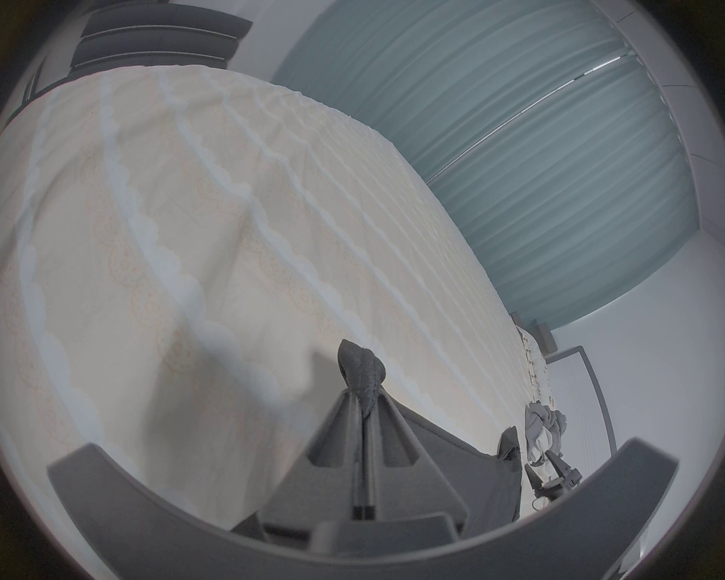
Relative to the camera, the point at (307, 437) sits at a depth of 3.7 in.
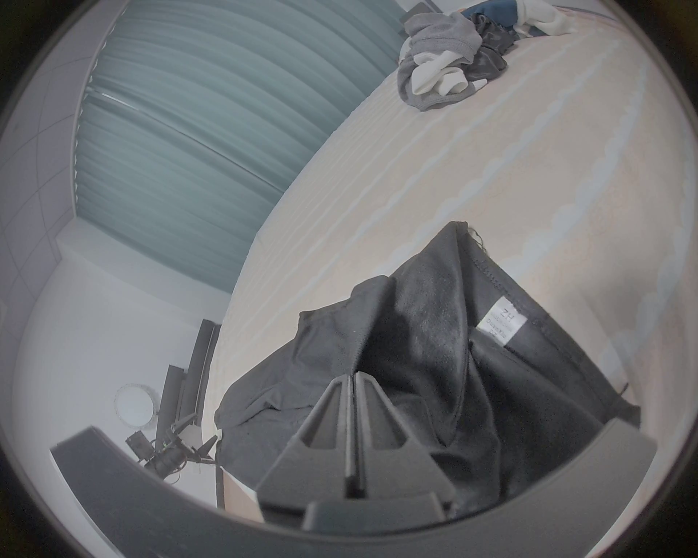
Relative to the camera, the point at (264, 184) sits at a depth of 54.4 in.
